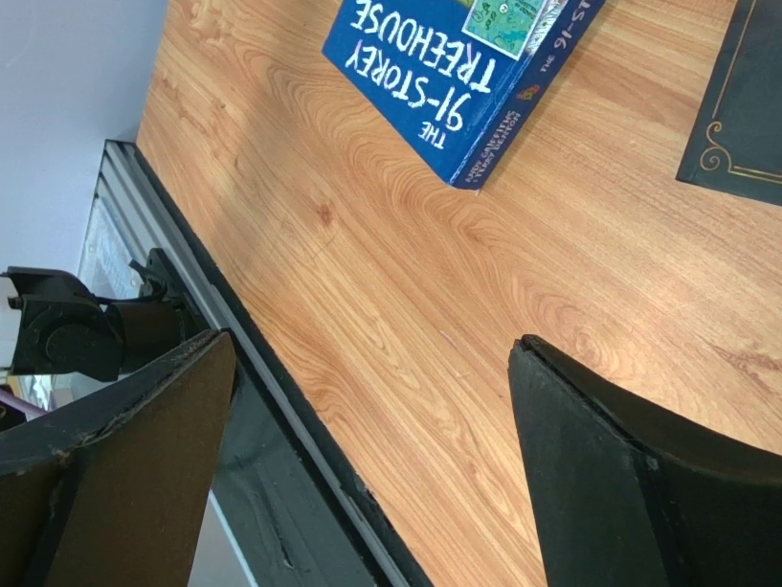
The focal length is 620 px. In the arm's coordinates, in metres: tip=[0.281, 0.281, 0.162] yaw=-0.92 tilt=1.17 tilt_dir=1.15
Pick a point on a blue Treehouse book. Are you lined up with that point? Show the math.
Blue Treehouse book: at (471, 5)
Where the gripper would land if it went straight down: (645, 330)
Gap right in the picture: about -0.061 m
Gap up in the picture: about 0.148 m
Picture right, in the arm's axes = (cos(yaw), sin(yaw)) = (cos(-0.92), sin(-0.92)) = (0.606, -0.796)
Picture up, in the arm's axes = (-sin(yaw), cos(yaw)) = (0.796, 0.606)
Move = gap right * picture right + gap up * picture up = -0.061 * (0.606, -0.796) + 0.148 * (0.796, 0.606) = (0.081, 0.138) m
Goal = tip + move = (0.281, 0.281) + (0.081, 0.138) = (0.362, 0.419) m
Length of the move = sqrt(0.081^2 + 0.138^2) = 0.160 m
Lined up (within 0.02 m)? 0.160 >= 0.02, so no
